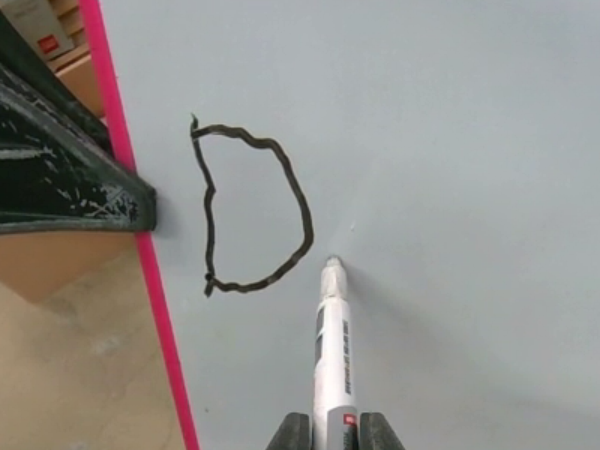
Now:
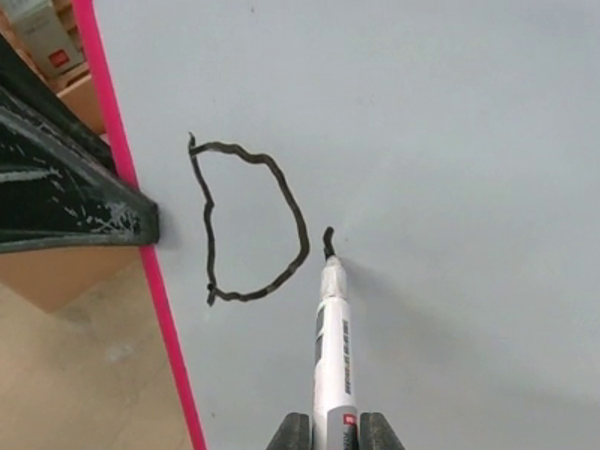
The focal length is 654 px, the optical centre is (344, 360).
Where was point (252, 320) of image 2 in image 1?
[251, 312]
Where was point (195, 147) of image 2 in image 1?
[198, 130]
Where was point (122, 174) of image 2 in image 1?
[119, 157]
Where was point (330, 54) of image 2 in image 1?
[342, 37]
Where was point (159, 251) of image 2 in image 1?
[156, 238]
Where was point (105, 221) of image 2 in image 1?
[100, 205]
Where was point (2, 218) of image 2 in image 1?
out of view
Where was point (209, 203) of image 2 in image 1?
[210, 189]
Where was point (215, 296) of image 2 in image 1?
[213, 286]
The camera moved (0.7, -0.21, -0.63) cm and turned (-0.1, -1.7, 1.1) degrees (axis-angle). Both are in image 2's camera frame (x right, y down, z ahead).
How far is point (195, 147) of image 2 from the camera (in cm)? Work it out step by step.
Match in image 1: (198, 130)
Lens distortion: small
Without the rotation = (198, 130) rotated by (0.1, 1.7, -1.1) degrees = (214, 133)
Shift in x = 214 − 195 = 19 px
Pixels from centre = 214 − 344 = -130 px
Depth = (focal length × move right − pixels from centre × move ahead) ÷ shift = (654 × 0.7 − (-130) × (-0.63)) ÷ 19 = (457.8 − 81.9) ÷ 19 = 375.9 ÷ 19 = 19.8 cm
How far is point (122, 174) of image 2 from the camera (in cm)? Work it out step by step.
Match in image 1: (119, 157)
Lens distortion: small
Without the rotation = (119, 157) rotated by (0.1, 1.7, -1.1) degrees = (137, 162)
Shift in x = 137 − 122 = 15 px
Pixels from centre = 137 − 344 = -207 px
Depth = (focal length × move right − pixels from centre × move ahead) ÷ shift = (654 × 0.7 − (-207) × (-0.63)) ÷ 15 = (457.8 − 130.41) ÷ 15 = 327.39 ÷ 15 = 21.8 cm
